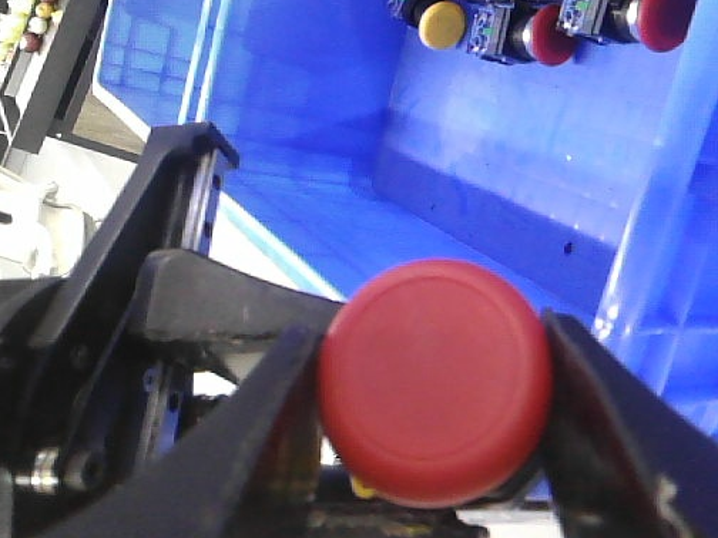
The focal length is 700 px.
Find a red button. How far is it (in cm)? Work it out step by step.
Location: (436, 376)
Edge pixels: (435, 261), (435, 507)
Span in the image = 507 - 261 = 246 px
True span ≈ 3.4 cm
Distance = focal length * true span / span in the image = 700 * 3.4 / 246 = 9.7 cm
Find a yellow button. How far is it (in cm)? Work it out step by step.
Location: (442, 26)
Edge pixels: (442, 2), (442, 49)
Span in the image = 49 - 2 = 47 px
True span ≈ 3.5 cm
Distance = focal length * true span / span in the image = 700 * 3.5 / 47 = 52.1 cm
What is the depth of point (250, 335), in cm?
13.4
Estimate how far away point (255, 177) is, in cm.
55.0
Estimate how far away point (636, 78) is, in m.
0.411
